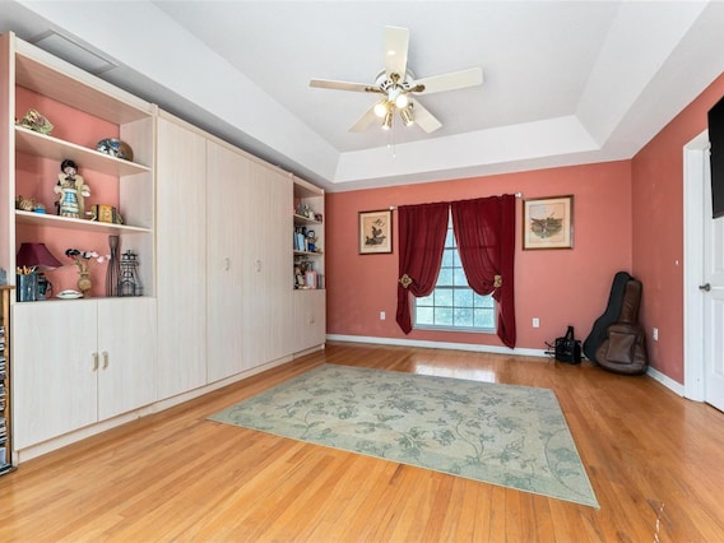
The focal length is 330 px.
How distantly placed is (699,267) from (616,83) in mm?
1677

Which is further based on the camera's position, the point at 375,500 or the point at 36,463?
the point at 36,463

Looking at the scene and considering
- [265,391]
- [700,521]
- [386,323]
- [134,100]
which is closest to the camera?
[700,521]

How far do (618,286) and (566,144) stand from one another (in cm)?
176

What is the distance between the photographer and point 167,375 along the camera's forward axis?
266 centimetres

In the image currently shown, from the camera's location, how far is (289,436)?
7.15ft

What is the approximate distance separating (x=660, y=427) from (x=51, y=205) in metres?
4.47

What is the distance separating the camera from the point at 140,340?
2.48 m

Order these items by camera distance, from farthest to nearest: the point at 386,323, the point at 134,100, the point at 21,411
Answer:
the point at 386,323 > the point at 134,100 > the point at 21,411

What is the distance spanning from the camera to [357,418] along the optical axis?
96.6 inches

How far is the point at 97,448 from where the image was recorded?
206 centimetres

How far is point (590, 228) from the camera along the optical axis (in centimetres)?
409

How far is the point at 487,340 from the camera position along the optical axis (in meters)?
4.56

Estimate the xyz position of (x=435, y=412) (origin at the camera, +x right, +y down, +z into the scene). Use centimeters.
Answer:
(57, 110, 255)

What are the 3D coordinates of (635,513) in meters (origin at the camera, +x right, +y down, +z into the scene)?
(1.19, 1.05, 1.42)

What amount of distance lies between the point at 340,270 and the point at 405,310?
4.21 ft

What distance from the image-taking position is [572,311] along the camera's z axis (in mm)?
4162

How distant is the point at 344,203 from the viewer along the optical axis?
17.8ft

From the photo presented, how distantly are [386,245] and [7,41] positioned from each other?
13.5ft

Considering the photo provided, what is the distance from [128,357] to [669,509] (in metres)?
3.23

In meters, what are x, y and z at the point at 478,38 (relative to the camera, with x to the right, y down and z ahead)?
(0.88, -1.76, 2.48)

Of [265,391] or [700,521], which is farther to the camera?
[265,391]

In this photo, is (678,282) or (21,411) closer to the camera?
(21,411)
